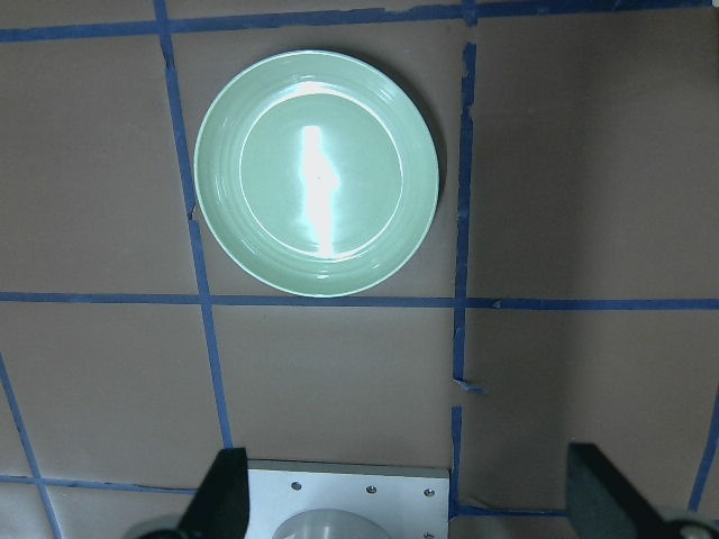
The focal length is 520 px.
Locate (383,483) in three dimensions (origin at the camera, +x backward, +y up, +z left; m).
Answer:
(-0.537, -0.222, -0.020)

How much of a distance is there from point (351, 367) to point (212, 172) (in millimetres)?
223

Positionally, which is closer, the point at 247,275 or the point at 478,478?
the point at 247,275

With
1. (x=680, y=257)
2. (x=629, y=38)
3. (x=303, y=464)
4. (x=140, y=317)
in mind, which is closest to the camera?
(x=629, y=38)

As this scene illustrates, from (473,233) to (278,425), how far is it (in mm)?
284

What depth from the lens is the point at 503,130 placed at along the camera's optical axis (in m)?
0.41

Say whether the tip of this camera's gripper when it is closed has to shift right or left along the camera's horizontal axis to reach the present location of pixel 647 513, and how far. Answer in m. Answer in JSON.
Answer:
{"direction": "right", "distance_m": 0.049}

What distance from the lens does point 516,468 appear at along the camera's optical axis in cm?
53.1

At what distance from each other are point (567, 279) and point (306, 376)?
263 millimetres

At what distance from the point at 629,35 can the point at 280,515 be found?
1.830ft

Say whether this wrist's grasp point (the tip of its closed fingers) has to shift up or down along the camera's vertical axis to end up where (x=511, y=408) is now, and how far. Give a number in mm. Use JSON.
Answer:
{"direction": "down", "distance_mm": 78}

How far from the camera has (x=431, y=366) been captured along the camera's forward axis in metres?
0.50

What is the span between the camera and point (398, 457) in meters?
0.54

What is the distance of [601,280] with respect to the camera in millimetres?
450

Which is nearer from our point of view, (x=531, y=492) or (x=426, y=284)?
(x=426, y=284)

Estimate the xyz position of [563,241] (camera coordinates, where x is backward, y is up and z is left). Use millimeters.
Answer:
(-441, 23, -169)

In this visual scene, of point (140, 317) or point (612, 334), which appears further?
point (140, 317)

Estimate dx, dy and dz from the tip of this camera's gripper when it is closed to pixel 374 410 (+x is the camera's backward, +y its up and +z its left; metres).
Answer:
(-0.363, -0.085, 0.002)

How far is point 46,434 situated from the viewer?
0.58 m

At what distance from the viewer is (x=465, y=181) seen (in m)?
0.43

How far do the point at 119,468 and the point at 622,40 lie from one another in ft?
2.12

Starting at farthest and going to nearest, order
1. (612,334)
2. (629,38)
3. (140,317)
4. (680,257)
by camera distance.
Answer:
(140,317)
(612,334)
(680,257)
(629,38)

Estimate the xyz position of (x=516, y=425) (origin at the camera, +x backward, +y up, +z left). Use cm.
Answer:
(-51.3, -15.5, -15.0)

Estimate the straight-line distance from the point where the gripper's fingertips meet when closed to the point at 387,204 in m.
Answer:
0.30

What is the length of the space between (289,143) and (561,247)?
24.6cm

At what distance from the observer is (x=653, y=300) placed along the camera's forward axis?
45.2 cm

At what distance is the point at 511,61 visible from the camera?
393 millimetres
